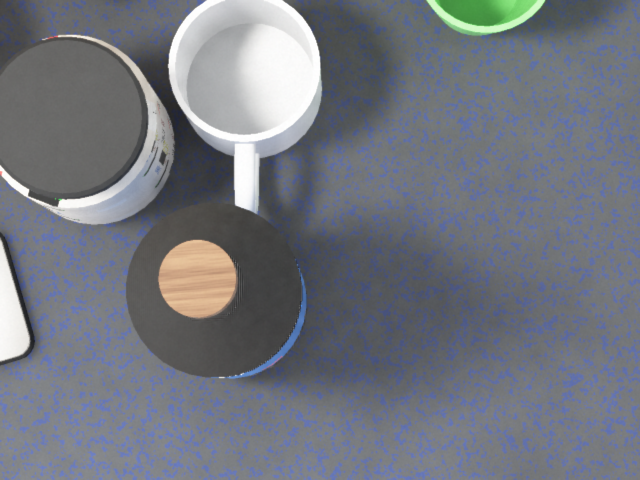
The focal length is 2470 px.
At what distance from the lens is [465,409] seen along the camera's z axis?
4.104ft

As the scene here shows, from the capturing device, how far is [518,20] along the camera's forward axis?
1180mm

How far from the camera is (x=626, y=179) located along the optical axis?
4.123 feet

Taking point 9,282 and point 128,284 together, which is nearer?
point 128,284

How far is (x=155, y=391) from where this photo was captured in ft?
4.111

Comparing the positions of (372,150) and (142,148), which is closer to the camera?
(142,148)

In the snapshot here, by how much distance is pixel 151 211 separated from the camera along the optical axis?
4.128ft

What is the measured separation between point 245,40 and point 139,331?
0.796 feet

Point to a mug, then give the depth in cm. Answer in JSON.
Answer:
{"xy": [246, 82], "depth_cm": 125.8}

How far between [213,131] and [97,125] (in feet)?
0.244

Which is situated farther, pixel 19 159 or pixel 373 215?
pixel 373 215

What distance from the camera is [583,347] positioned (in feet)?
4.108

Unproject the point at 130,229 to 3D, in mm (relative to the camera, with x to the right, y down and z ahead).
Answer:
(-97, -5, 1258)

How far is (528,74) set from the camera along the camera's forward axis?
4.135 ft

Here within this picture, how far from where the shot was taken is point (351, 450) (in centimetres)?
125.0

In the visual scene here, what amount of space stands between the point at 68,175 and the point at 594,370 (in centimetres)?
30.3

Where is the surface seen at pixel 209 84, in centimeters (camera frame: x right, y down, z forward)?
(-5.6, -7.9, 125.8)

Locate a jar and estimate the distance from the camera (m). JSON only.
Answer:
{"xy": [82, 130], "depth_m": 1.116}

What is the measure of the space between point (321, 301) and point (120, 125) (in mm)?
186
